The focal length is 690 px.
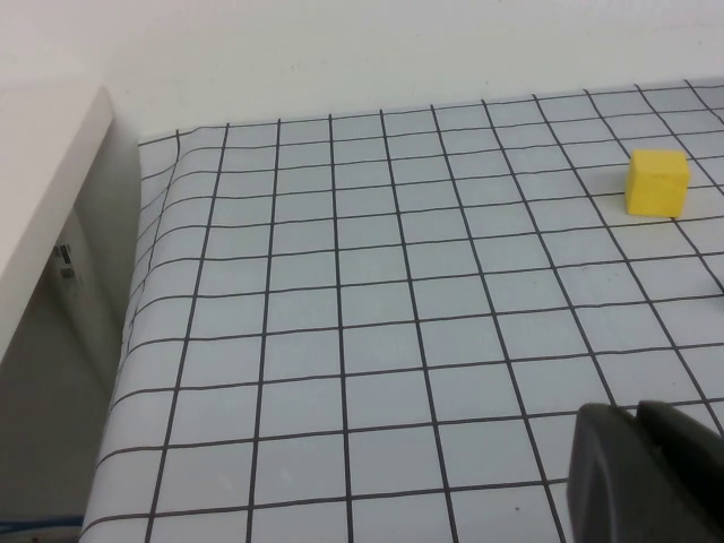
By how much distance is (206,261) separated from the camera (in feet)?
1.66

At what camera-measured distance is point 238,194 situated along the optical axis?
575 mm

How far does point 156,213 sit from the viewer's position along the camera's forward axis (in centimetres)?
59.0

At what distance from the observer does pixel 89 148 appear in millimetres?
590

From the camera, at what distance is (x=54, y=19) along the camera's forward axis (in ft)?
2.00

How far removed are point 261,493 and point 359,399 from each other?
0.252 feet

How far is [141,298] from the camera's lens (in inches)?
19.15

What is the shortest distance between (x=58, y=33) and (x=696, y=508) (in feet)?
2.18

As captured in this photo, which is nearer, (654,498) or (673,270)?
(654,498)

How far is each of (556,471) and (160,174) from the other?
0.45 m

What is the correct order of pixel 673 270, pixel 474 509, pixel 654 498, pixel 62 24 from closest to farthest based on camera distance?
pixel 654 498
pixel 474 509
pixel 673 270
pixel 62 24

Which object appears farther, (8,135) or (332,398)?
(8,135)

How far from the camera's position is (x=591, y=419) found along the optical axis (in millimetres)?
107

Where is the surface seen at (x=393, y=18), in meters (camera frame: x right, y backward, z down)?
(0.026, -0.628, -0.236)

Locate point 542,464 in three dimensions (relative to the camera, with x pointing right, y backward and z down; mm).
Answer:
(91, -356, 96)

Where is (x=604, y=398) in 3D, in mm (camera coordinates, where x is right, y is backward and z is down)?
(134, -386, 67)

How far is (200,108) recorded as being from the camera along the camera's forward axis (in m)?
0.67

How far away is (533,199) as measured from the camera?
1.786 ft

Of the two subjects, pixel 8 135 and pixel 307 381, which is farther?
pixel 8 135

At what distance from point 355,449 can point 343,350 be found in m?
0.07

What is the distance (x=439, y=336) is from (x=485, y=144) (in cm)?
25.2

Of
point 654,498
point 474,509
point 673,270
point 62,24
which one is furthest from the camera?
point 62,24

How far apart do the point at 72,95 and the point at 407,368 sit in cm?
41.6
